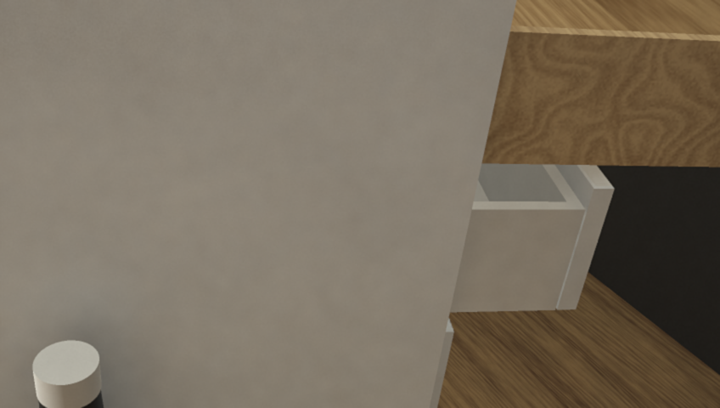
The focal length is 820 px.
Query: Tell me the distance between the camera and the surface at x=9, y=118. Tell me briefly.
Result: I'd say 35.6 centimetres.
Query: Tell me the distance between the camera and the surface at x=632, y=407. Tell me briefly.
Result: I'd say 73.2 centimetres.
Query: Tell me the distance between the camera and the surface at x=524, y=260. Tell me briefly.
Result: I'd say 46.9 centimetres.
